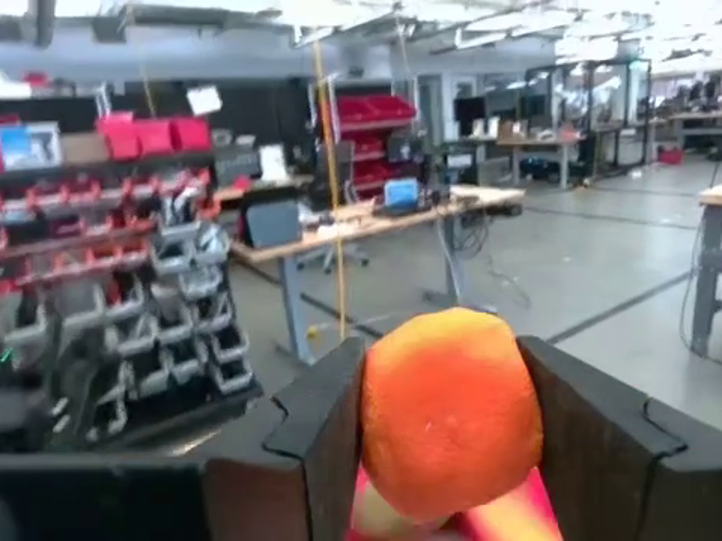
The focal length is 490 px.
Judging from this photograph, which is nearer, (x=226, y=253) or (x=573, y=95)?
(x=226, y=253)

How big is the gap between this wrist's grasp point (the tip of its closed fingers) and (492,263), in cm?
421.9

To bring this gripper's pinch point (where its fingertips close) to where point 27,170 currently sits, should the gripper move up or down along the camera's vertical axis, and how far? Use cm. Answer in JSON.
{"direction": "up", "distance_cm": 38.4}

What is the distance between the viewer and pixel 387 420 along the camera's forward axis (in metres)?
0.089

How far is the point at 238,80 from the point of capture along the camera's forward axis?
482.5 cm

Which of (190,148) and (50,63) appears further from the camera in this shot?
(50,63)

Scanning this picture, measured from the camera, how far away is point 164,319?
220.0cm

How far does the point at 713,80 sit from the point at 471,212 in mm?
5015

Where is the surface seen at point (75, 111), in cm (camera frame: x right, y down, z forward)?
(-218.4, -121.9, 384.1)

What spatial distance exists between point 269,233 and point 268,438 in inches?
88.51

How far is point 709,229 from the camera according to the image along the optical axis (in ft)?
7.349

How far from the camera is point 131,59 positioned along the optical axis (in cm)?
439.3

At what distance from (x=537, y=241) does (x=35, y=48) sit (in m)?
4.663

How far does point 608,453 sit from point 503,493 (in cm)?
3.0

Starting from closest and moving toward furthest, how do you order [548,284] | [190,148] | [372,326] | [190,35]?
[190,148], [372,326], [548,284], [190,35]

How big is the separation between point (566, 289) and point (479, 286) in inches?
25.17

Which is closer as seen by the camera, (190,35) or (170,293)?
(170,293)

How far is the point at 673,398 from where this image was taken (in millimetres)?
2089

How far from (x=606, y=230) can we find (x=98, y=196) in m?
4.483

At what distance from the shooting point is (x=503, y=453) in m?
0.085

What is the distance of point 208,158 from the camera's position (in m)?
2.141

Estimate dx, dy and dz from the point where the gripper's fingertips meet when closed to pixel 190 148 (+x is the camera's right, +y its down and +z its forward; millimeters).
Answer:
(-737, -537, 1987)

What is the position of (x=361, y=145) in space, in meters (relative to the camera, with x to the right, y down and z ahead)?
(0.015, -1.335, 5.169)

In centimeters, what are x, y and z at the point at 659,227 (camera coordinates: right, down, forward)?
(299.0, -42.9, 464.1)

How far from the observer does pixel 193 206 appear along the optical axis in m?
2.139

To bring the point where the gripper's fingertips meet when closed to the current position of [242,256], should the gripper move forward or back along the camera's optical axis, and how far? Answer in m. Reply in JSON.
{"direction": "forward", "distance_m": 2.106}

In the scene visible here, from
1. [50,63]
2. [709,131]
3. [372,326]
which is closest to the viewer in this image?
[372,326]
